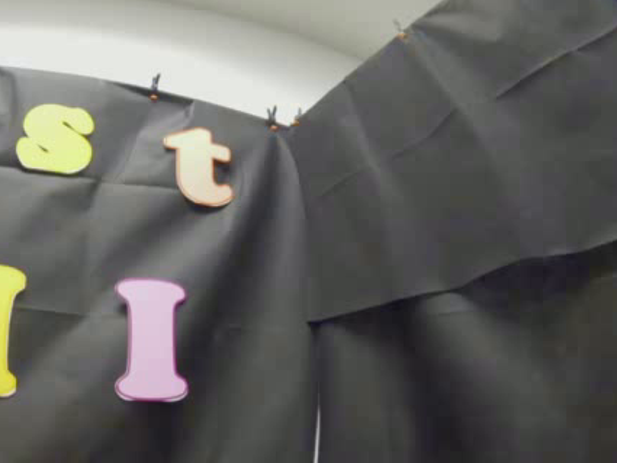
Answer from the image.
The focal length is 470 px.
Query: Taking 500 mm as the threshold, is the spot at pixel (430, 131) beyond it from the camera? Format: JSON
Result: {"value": true}
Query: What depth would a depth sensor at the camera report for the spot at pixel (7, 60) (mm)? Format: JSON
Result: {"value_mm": 1100}
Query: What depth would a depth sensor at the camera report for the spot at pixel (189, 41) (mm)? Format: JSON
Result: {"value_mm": 1804}
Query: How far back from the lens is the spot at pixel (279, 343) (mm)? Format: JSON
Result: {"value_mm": 1093}
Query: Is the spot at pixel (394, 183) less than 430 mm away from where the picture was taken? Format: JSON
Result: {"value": false}
